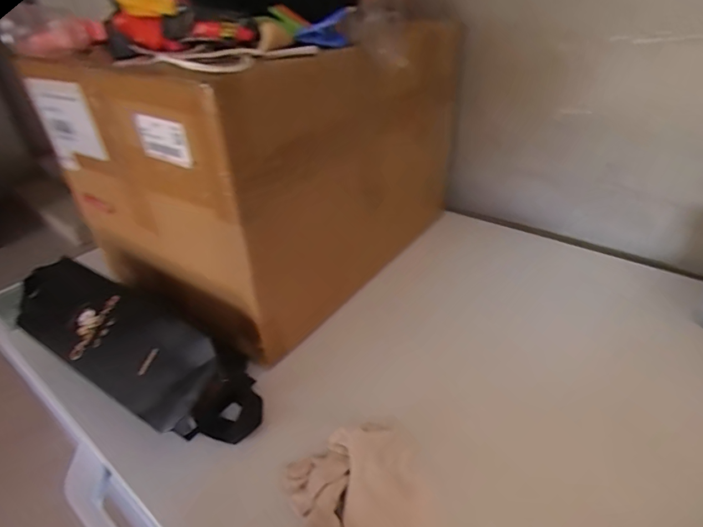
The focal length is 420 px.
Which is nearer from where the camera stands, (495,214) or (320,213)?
(320,213)

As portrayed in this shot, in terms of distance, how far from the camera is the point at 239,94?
1.186 ft

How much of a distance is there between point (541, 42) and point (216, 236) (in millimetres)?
707

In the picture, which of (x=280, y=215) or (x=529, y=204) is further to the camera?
(x=529, y=204)

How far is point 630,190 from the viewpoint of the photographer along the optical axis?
2.322 feet

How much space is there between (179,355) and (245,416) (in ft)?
0.332

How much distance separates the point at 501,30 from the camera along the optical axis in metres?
0.815

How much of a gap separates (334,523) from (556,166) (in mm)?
667

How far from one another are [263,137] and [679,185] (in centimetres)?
65.7

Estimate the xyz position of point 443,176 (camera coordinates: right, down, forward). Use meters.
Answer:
(0.181, -0.171, 0.824)

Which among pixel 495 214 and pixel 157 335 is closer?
pixel 157 335

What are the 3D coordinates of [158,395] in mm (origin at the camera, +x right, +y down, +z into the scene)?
(-213, 146, 460)

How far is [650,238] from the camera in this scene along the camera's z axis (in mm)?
709

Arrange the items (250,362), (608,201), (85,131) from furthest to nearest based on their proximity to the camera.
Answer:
1. (608,201)
2. (85,131)
3. (250,362)

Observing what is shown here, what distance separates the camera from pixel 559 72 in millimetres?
799

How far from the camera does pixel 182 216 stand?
55.1cm

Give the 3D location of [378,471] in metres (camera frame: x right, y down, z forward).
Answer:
(0.027, 0.207, 0.412)

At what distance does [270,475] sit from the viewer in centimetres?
49.4

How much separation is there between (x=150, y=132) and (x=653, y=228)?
30.31 inches

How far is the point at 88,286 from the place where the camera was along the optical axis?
1.863 ft

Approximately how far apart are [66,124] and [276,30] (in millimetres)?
318

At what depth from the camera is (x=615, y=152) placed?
0.702 m

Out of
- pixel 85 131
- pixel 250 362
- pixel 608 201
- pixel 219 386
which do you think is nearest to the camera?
pixel 219 386
